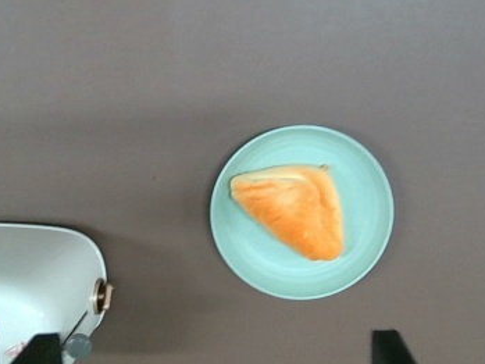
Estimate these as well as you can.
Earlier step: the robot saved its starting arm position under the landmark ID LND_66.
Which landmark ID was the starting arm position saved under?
The starting arm position was saved under LND_66.
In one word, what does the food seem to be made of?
Dough
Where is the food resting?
On the turquoise plate
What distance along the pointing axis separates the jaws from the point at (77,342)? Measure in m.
The point at (77,342): 0.330 meters.
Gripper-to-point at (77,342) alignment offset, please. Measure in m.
0.162 meters left and 0.179 meters down.
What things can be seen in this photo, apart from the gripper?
A golden-brown triangular pastry, a pale turquoise plate and part of a white object with a small knob-like piece are on a grey surface.
